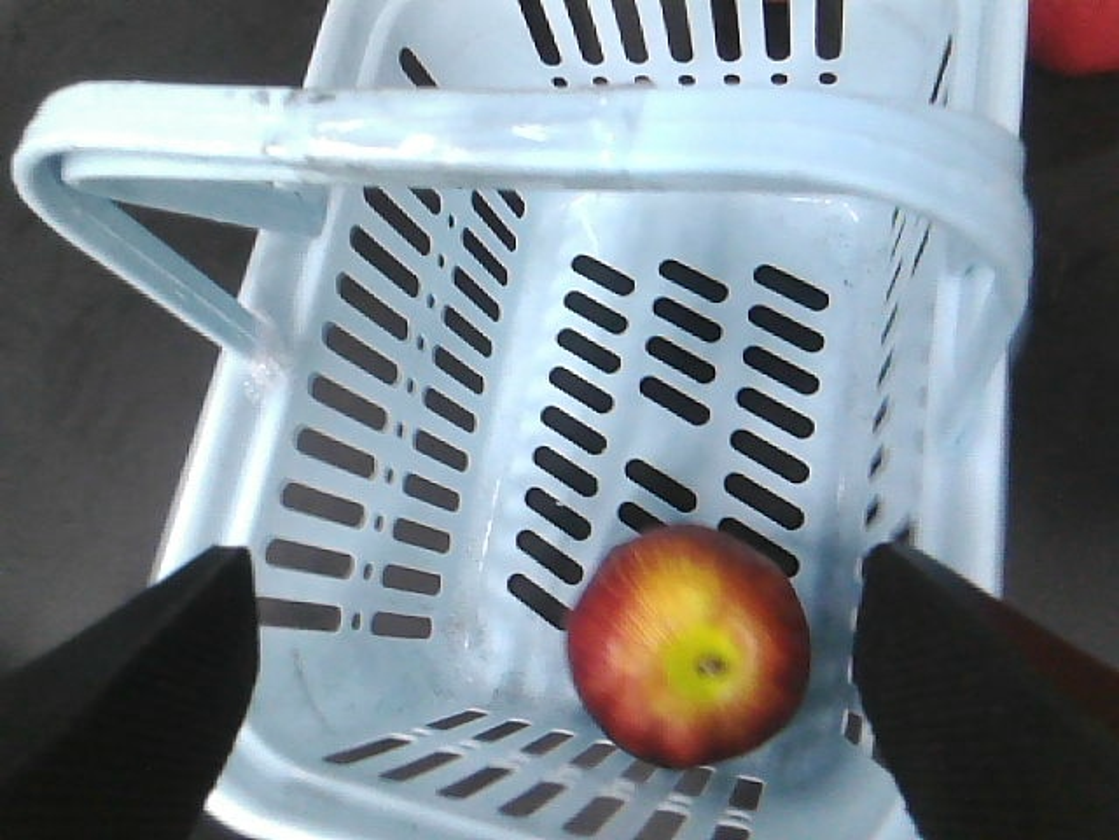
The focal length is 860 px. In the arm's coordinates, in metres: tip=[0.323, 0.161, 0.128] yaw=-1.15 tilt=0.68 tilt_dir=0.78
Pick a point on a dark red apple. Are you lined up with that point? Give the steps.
Dark red apple: at (689, 655)
Spot straight below the gripper: (681, 620)
Error right in the picture: about 0.002 m
Error up in the picture: about -0.010 m
Picture right, in the arm's axes = (cos(yaw), sin(yaw)) = (cos(-1.15), sin(-1.15)) = (0.408, -0.913)
Picture up, in the arm's axes = (-sin(yaw), cos(yaw)) = (0.913, 0.408)
Move = error right * picture right + error up * picture up = 0.002 * (0.408, -0.913) + (-0.010) * (0.913, 0.408) = (-0.008, -0.006) m
Target = tip + move = (0.323, 0.161) + (-0.008, -0.006) = (0.315, 0.155) m
Length of the move = sqrt((-0.008)^2 + (-0.006)^2) = 0.010 m
Lined up (within 0.02 m)? 0.010 < 0.02, so yes
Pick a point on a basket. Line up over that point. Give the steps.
Basket: at (604, 272)
Spot straight below the gripper: (681, 620)
Error right in the picture: about -0.039 m
Error up in the picture: about 0.149 m
Picture right, in the arm's axes = (cos(yaw), sin(yaw)) = (cos(-1.15), sin(-1.15)) = (0.408, -0.913)
Picture up, in the arm's axes = (-sin(yaw), cos(yaw)) = (0.913, 0.408)
Move = error right * picture right + error up * picture up = -0.039 * (0.408, -0.913) + 0.149 * (0.913, 0.408) = (0.120, 0.096) m
Target = tip + move = (0.323, 0.161) + (0.120, 0.096) = (0.443, 0.257) m
Length of the move = sqrt(0.120^2 + 0.096^2) = 0.154 m
Lined up already (within 0.02 m)? 0.154 >= 0.02, so no
